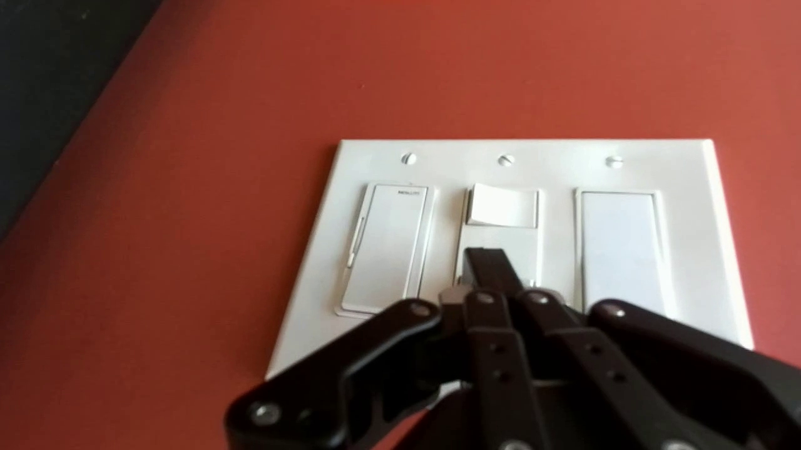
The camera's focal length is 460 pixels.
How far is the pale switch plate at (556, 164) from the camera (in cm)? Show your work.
True size ≈ 16.3 cm
Edges: (303, 259), (731, 232)
Apparent size = √((731 − 303)² + (259 − 232)²) = 429 px
Distance from the camera = focal length × true size / apparent size = 460 × 16.3 / 429 = 17.5 cm
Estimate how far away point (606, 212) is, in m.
0.172
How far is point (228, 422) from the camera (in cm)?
8.1
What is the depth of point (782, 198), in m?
0.175
